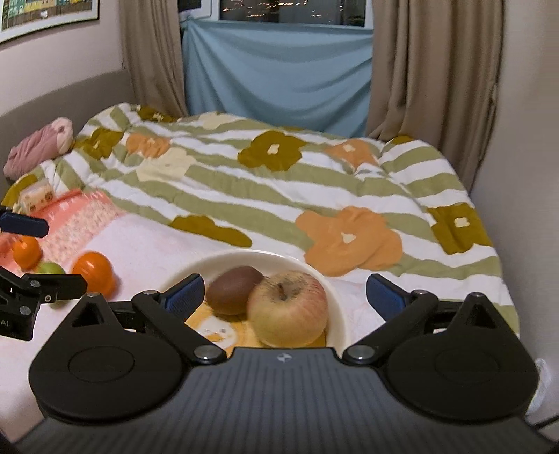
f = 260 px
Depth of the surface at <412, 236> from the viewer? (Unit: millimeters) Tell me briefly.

About 617 millimetres from the camera.

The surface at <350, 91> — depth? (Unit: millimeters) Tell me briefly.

1266 millimetres or so.

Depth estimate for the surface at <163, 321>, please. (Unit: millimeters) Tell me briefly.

It's about 70 millimetres away.

